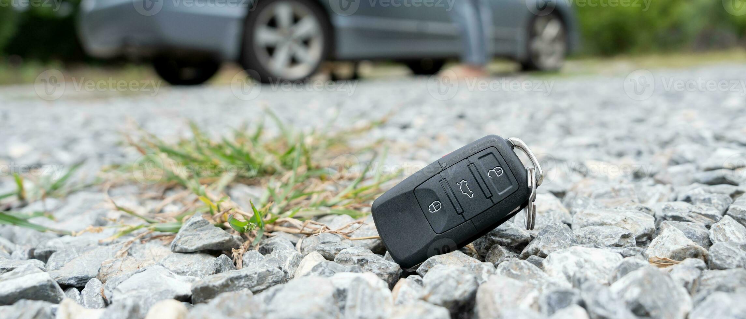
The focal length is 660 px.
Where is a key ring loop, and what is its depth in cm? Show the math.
Pixel: (530, 156)
Edge pixels: (513, 137), (543, 180)
Span in pixels = sqrt((543 - 513)^2 + (180 - 137)^2) = 52 px
Physical span ≈ 2.3 cm
Depth = focal length * physical span / span in pixels = 660 * 2.3 / 52 = 29.2 cm
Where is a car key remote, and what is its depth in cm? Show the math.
Pixel: (456, 201)
Edge pixels: (380, 238), (536, 160)
Span in pixels = sqrt((536 - 380)^2 + (238 - 160)^2) = 174 px
Physical span ≈ 7.6 cm
Depth = focal length * physical span / span in pixels = 660 * 7.6 / 174 = 28.8 cm
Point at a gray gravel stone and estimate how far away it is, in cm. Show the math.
Pixel: (236, 282)
Edge pixels: (191, 291), (283, 273)
Span in pixels = sqrt((283 - 191)^2 + (291 - 273)^2) = 94 px
Physical span ≈ 3.9 cm
Depth = focal length * physical span / span in pixels = 660 * 3.9 / 94 = 27.4 cm
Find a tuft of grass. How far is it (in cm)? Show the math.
Pixel: (264, 168)
Edge pixels: (114, 170), (396, 174)
Span in pixels = sqrt((396 - 114)^2 + (174 - 170)^2) = 282 px
Physical span ≈ 18.5 cm
Depth = focal length * physical span / span in pixels = 660 * 18.5 / 282 = 43.3 cm
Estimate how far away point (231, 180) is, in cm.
43.8
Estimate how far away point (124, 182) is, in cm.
46.6
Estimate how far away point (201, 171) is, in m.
0.44
